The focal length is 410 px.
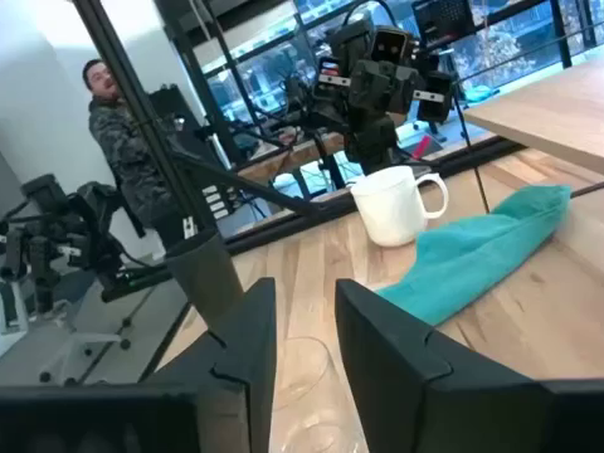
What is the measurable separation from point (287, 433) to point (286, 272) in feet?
1.051

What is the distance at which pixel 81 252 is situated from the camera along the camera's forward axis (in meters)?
0.815

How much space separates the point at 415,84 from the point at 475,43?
430.9 centimetres

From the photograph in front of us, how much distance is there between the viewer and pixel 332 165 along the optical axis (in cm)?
184.6

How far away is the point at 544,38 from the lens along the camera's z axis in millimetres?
4238

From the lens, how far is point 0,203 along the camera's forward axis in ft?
13.782

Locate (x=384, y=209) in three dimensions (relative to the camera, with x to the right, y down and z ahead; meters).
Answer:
(0.107, -0.022, 0.545)

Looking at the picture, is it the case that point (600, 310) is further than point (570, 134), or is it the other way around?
point (600, 310)

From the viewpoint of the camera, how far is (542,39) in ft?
13.917

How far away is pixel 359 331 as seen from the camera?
3.57 inches

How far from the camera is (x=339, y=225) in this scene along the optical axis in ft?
2.438

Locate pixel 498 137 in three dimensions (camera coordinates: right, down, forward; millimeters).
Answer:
(359, -163, 773)

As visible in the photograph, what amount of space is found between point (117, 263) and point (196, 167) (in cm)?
29.2

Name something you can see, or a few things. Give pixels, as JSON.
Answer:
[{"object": "glass cup", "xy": [303, 376]}]

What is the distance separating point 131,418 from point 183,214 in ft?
2.640

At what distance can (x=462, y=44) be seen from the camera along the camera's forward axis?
418.9 centimetres

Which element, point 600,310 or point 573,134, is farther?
point 600,310

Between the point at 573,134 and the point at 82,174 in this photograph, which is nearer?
the point at 573,134
